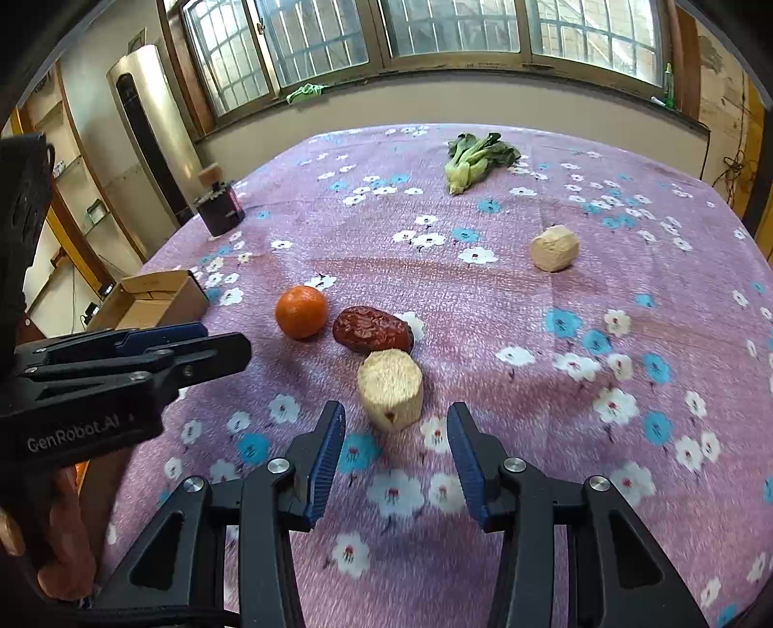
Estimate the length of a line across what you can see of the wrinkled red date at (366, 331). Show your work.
True span ≈ 4.4 cm
Edges: (332, 331), (411, 331)
Apparent span = 411 - 332 = 79 px
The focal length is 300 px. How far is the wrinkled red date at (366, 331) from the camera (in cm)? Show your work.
Distance from the camera = focal length × true span / apparent span = 300 × 4.4 / 79 = 16.7 cm
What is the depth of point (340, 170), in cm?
38.1
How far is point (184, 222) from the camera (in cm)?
148.0
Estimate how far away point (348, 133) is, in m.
0.53
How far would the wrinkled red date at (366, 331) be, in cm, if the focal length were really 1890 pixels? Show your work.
Distance from the camera = focal length × true span / apparent span = 1890 × 4.4 / 79 = 105.3 cm
